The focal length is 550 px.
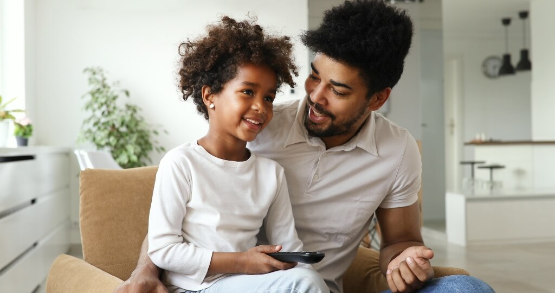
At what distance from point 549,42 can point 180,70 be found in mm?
5717

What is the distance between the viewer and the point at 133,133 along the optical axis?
492 centimetres

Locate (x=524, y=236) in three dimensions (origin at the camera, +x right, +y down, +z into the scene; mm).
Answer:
(2427, 882, 5379)

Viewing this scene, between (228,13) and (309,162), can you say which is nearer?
(309,162)

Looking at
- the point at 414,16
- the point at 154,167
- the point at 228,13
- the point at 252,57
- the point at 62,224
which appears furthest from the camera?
the point at 414,16

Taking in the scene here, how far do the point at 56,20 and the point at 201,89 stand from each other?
162 inches

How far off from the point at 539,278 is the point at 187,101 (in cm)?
320

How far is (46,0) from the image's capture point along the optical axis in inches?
197

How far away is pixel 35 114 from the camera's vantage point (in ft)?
16.3

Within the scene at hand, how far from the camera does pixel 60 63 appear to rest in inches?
198

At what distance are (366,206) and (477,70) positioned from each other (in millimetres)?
5244

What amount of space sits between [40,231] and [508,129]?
16.5 ft

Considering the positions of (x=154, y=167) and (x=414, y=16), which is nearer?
(x=154, y=167)

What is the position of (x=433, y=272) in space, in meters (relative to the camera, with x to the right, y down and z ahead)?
(0.36, 0.29, 1.27)

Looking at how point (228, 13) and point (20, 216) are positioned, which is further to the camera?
point (228, 13)

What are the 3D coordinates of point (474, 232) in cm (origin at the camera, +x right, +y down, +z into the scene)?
(188, 82, 521)

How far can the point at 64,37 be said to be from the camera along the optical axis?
5051 mm

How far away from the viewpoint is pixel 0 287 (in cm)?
251

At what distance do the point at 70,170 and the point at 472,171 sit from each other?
4224mm

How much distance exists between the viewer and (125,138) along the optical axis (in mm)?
4848

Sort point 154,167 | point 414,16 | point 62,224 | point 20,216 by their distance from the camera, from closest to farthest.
point 154,167, point 20,216, point 62,224, point 414,16

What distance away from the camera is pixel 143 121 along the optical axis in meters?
5.09

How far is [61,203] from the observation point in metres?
4.44
